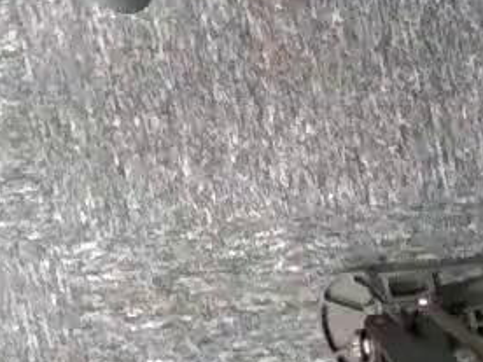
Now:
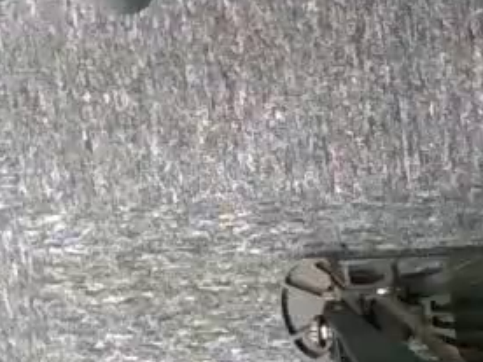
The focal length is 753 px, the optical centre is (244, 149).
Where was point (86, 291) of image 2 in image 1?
[125, 317]
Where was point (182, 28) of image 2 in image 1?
[208, 48]
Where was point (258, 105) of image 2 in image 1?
[287, 120]
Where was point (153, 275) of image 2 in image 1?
[191, 298]
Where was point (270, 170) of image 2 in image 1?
[303, 185]
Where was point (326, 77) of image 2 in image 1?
[354, 88]
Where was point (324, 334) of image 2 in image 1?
[367, 349]
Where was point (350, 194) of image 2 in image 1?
[386, 205]
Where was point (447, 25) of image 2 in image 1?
[474, 27]
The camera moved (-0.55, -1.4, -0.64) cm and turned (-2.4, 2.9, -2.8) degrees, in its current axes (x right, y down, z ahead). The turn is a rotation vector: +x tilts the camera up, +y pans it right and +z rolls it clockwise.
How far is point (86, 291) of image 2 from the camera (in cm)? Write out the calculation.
Same point in image 1: (125, 317)
Lens distortion: small
Without the rotation = (125, 317) rotated by (2.4, -2.9, 2.8) degrees = (79, 279)
Disparity in y = 279 - 291 = -12 px
Pixels from centre = 279 - 149 = 130 px
Depth = (focal length * move down - pixels from centre * move ahead) / disparity = (753 * (-1.4) - 130 * (-0.64)) / (-12) = (-1054.2 - (-83.2)) / (-12) = -971 / (-12) = 80.9 cm
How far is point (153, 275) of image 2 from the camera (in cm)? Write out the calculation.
Same point in image 1: (191, 298)
Lens distortion: small
Without the rotation = (191, 298) rotated by (2.4, -2.9, 2.8) degrees = (147, 262)
Disparity in y = 262 - 275 = -13 px
Pixels from centre = 262 - 149 = 113 px
Depth = (focal length * move down - pixels from centre * move ahead) / disparity = (753 * (-1.4) - 113 * (-0.64)) / (-13) = (-1054.2 - (-72.32)) / (-13) = -981.88 / (-13) = 75.5 cm
